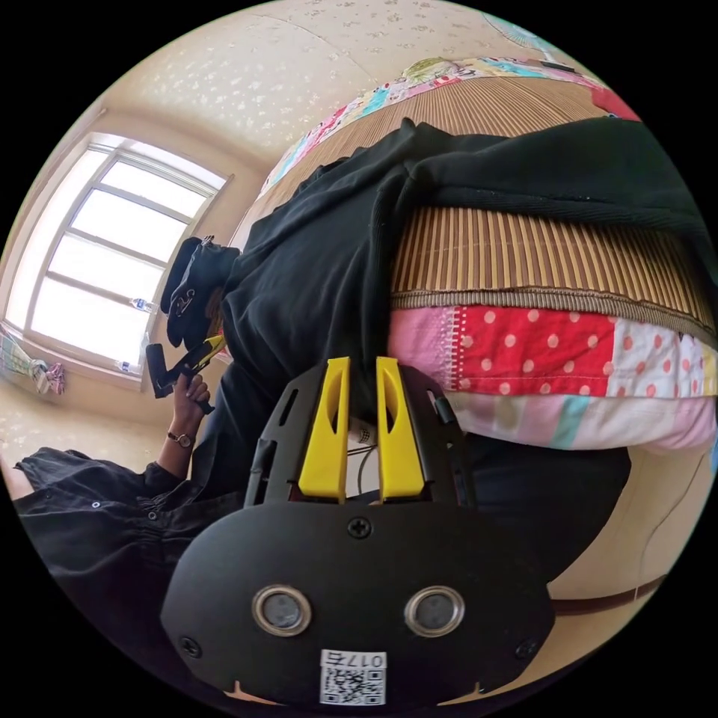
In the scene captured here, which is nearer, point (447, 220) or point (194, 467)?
point (447, 220)

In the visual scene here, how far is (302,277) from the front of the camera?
29.2 centimetres

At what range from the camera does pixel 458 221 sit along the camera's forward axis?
0.160m

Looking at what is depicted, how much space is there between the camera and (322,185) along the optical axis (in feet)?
1.133

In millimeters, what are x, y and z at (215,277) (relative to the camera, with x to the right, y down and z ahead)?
(-451, -281, 530)

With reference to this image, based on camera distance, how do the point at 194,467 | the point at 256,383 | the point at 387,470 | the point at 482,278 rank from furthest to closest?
1. the point at 256,383
2. the point at 194,467
3. the point at 482,278
4. the point at 387,470

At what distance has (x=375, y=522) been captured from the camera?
4.5 centimetres

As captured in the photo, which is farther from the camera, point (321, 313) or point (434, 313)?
point (321, 313)

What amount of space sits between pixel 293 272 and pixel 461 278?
0.863 ft

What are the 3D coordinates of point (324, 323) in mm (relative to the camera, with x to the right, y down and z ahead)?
(-43, -54, 252)

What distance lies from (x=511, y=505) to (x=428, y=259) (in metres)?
0.235

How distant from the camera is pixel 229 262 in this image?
1.820 feet

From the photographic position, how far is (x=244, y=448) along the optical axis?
16.83 inches

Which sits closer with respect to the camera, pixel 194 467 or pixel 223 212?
pixel 194 467

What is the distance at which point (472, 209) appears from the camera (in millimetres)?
152

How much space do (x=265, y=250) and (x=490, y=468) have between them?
557 mm

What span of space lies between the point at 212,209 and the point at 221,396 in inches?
79.33

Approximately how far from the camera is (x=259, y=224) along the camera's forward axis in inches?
19.02

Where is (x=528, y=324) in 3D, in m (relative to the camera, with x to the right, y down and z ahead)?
(0.118, -0.029, 0.117)

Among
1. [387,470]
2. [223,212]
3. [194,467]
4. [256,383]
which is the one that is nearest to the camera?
[387,470]

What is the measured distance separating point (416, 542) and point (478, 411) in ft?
0.488

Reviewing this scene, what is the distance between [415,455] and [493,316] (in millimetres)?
121

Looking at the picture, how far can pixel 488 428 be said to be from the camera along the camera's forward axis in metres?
0.167
